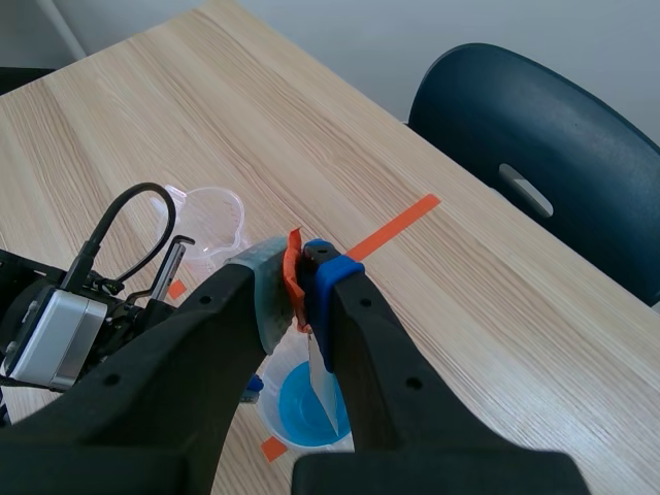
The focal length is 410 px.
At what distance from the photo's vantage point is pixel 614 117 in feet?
1.564

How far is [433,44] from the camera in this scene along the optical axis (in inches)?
33.84

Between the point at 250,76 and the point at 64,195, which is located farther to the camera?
the point at 250,76

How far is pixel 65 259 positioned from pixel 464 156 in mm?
594

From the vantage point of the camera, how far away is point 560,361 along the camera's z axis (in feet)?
1.337

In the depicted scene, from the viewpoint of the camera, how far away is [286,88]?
0.662 m

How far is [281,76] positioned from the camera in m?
0.678

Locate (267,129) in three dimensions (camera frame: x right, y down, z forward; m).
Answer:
(-0.105, -0.177, 0.616)

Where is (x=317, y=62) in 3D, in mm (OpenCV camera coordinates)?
(-33, -314, 689)

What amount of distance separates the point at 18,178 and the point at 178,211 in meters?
0.346

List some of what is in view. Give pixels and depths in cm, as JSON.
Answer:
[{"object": "solution", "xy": [299, 408], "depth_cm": 39.2}]

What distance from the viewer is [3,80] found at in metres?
1.414

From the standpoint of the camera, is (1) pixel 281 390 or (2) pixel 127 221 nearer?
(1) pixel 281 390

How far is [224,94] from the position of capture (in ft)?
2.189

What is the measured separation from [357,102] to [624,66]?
0.484m

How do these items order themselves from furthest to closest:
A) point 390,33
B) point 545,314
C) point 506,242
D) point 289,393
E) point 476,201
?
point 390,33, point 476,201, point 506,242, point 545,314, point 289,393

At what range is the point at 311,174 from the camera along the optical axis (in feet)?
1.842

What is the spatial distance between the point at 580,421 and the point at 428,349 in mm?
154
